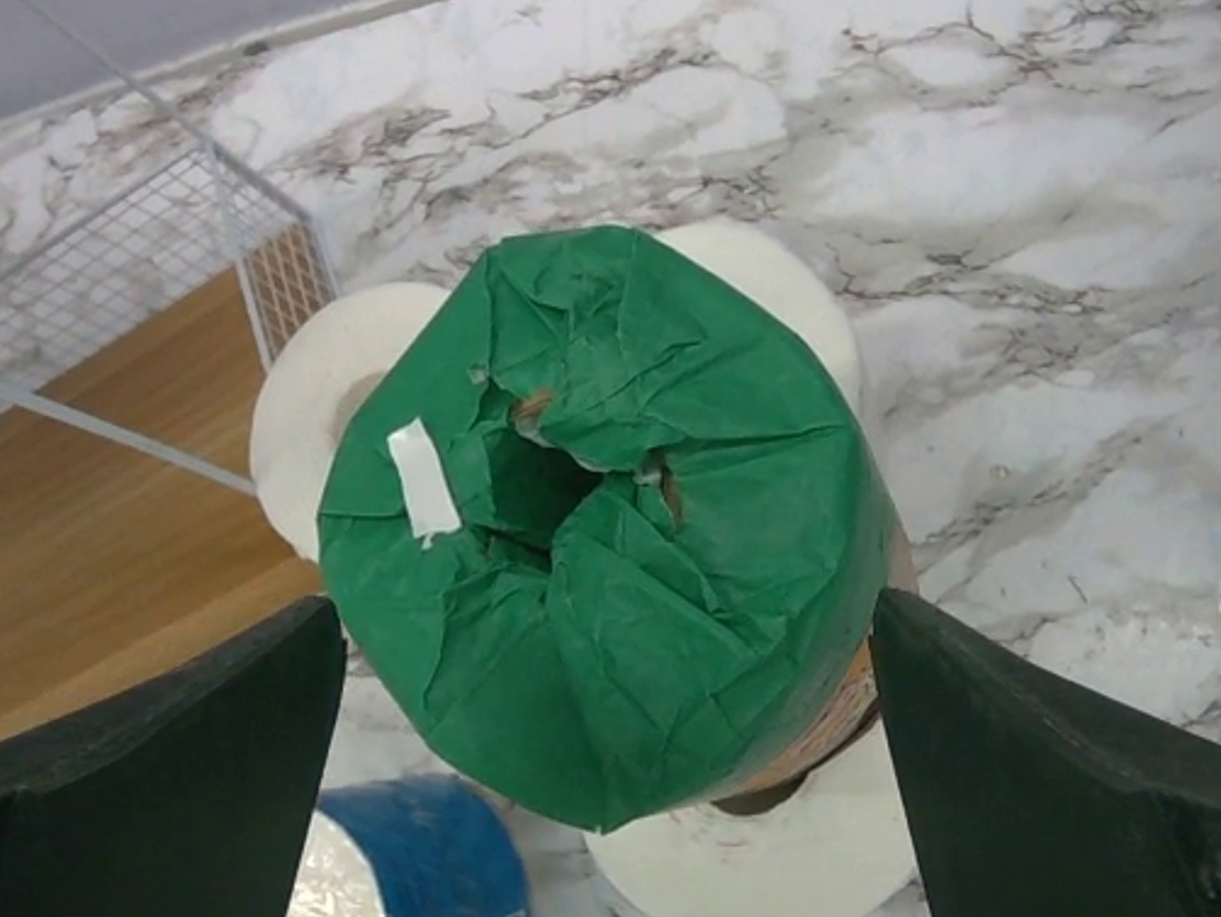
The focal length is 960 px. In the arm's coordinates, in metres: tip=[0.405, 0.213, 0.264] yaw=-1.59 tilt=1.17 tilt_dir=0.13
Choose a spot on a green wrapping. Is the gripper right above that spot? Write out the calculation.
Green wrapping: pixel (643, 609)
Going straight down, the gripper lands at: (631, 628)
Gap right in the image ≈ 0.002 m
Gap up in the image ≈ 0.003 m
Image right, in the arm's axes = (cos(yaw), sin(yaw)) = (cos(-1.59), sin(-1.59)) = (-0.019, -1.000)
Image up, in the arm's axes = (-sin(yaw), cos(yaw)) = (1.000, -0.019)
Move = gap right · image right + gap up · image up = 0.002 · (-0.019, -1.000) + 0.003 · (1.000, -0.019) = (0.003, -0.002) m
New position = tip + move = (0.405, 0.213) + (0.003, -0.002) = (0.408, 0.211) m
Length of the move = √(0.003² + (-0.002)²) = 0.004 m
Lined up (within 0.02 m)? 0.004 < 0.02, so yes
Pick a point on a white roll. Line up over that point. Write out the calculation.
White roll: pixel (339, 353)
Going straight down, the gripper lands at: (631, 628)
Gap right in the image ≈ -0.152 m
Gap up in the image ≈ 0.120 m
Image right, in the arm's axes = (cos(yaw), sin(yaw)) = (cos(-1.59), sin(-1.59)) = (-0.019, -1.000)
Image up, in the arm's axes = (-sin(yaw), cos(yaw)) = (1.000, -0.019)
Move = gap right · image right + gap up · image up = -0.152 · (-0.019, -1.000) + 0.120 · (1.000, -0.019) = (0.123, 0.150) m
New position = tip + move = (0.405, 0.213) + (0.123, 0.150) = (0.528, 0.363) m
Length of the move = √(0.123² + 0.150²) = 0.194 m
Lined up already (within 0.02 m)? 0.194 ≥ 0.02, so no
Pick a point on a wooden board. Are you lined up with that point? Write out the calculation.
Wooden board: pixel (91, 565)
Going straight down, the gripper lands at: (631, 628)
Gap right in the image ≈ -0.379 m
Gap up in the image ≈ 0.077 m
Image right, in the arm's axes = (cos(yaw), sin(yaw)) = (cos(-1.59), sin(-1.59)) = (-0.019, -1.000)
Image up, in the arm's axes = (-sin(yaw), cos(yaw)) = (1.000, -0.019)
Move = gap right · image right + gap up · image up = -0.379 · (-0.019, -1.000) + 0.077 · (1.000, -0.019) = (0.084, 0.378) m
New position = tip + move = (0.405, 0.213) + (0.084, 0.378) = (0.489, 0.591) m
Length of the move = √(0.084² + 0.378²) = 0.387 m
Lined up (within 0.02 m)? 0.387 ≥ 0.02, so no
